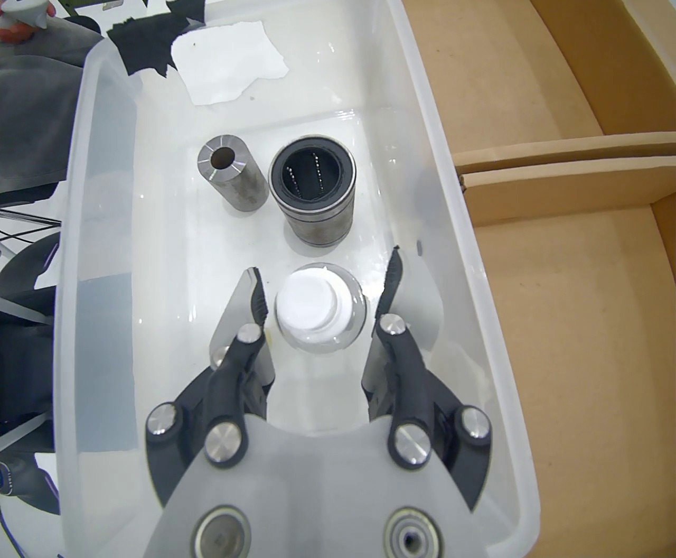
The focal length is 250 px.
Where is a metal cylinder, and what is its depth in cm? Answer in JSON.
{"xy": [226, 163], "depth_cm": 18.6}
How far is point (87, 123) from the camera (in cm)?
13.5
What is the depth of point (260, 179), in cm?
20.0
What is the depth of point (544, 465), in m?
0.162
